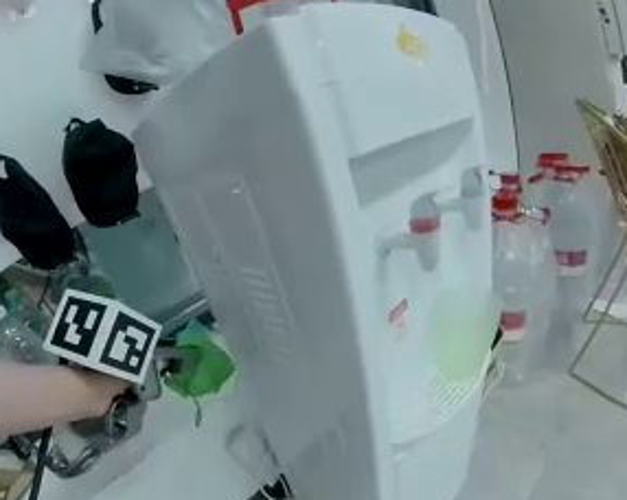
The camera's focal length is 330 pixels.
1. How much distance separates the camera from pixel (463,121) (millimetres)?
about 374 mm
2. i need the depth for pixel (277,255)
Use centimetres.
about 28.1 cm
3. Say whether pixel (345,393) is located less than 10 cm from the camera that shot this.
no
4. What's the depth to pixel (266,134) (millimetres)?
about 228 mm
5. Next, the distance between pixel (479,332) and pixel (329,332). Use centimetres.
about 22.1 cm
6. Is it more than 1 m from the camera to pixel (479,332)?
no
